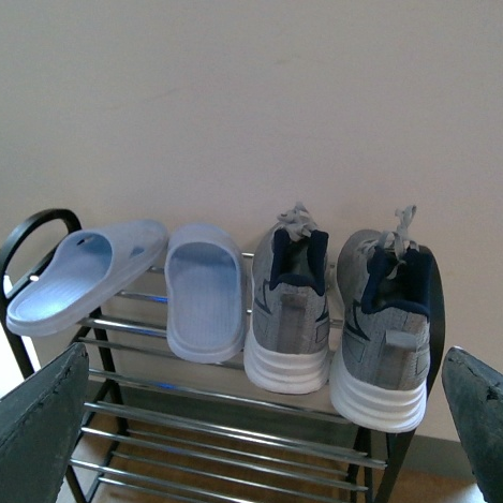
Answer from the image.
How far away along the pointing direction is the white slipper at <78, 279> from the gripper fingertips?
About 320 mm, forward only.
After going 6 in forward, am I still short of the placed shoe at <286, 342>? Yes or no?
Yes.
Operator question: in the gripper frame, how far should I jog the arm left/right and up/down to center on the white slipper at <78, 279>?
Move 176 mm to the left and 181 mm down.
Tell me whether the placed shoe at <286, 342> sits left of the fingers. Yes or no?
No.
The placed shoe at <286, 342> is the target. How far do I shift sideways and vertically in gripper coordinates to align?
The alignment correction needed for the placed shoe at <286, 342> in the gripper frame is 41 mm to the right and 184 mm down.
